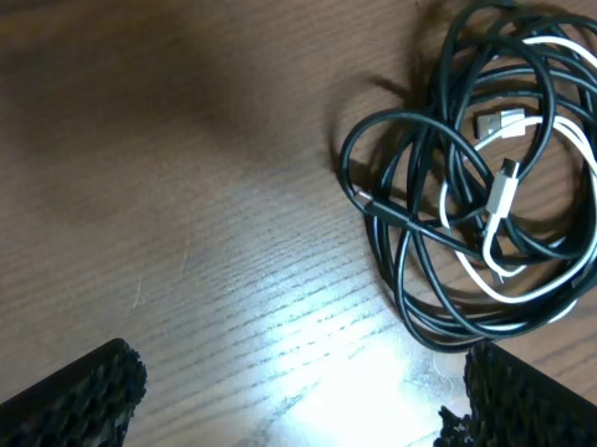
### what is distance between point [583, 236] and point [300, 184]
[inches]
6.3 in

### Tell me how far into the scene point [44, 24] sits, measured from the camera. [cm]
15.6 cm

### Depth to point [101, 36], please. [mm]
162 mm

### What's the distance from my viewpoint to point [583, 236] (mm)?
217 mm

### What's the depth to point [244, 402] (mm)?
202 mm

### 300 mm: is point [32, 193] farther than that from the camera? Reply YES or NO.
NO

